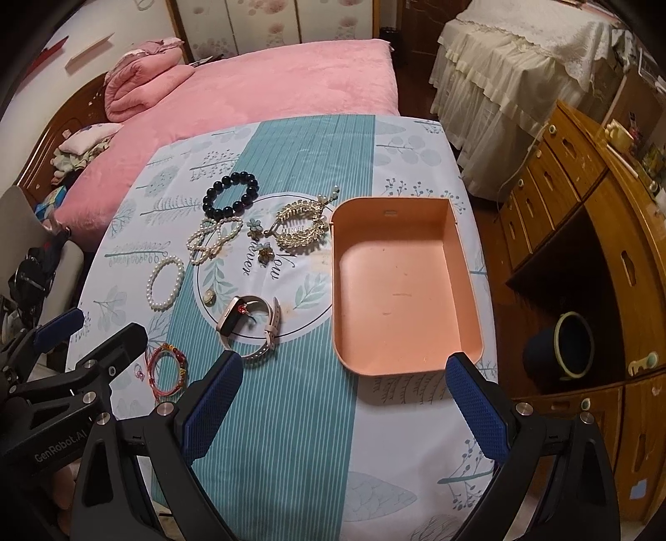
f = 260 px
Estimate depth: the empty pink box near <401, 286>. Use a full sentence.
Measured from the camera, the empty pink box near <401, 286> is 0.27 m away.

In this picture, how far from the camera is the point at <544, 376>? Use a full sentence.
From where the picture was taken, the point at <544, 376> is about 0.76 m away.

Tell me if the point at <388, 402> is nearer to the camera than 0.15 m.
no

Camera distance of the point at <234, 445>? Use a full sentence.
The camera sees the point at <234, 445> at a depth of 0.21 m.

